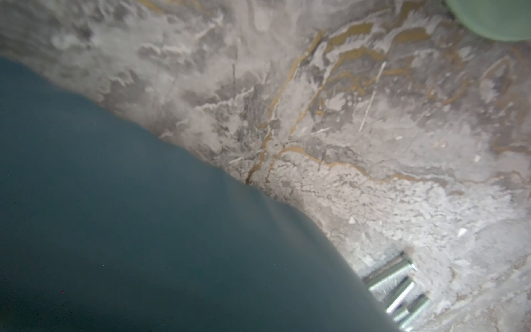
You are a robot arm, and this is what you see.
1. camera view, up or down, to get the fingers pointed at the thin silver-grey metal screw at (406, 286)
Options: down | up
down
2. What's the approach-axis offset to the thin silver-grey metal screw at (406, 286) from the fingertips?
13 millimetres
3. To get my fingers lined up with the thin silver-grey metal screw at (406, 286), which way and how far do I move sideways?
Options: 98 millimetres left | 98 millimetres right
98 millimetres right
